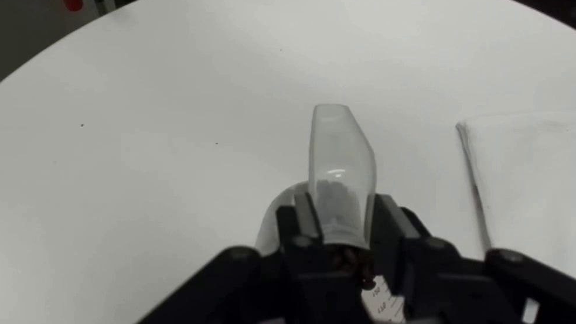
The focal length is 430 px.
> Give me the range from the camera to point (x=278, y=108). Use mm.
It's about 413 millimetres away.
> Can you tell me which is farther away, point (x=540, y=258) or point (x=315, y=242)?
My answer is point (x=540, y=258).
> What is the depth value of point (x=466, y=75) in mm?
Around 462 millimetres.
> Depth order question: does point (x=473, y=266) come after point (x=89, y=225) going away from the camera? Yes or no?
No.
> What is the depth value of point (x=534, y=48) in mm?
Its depth is about 489 millimetres.
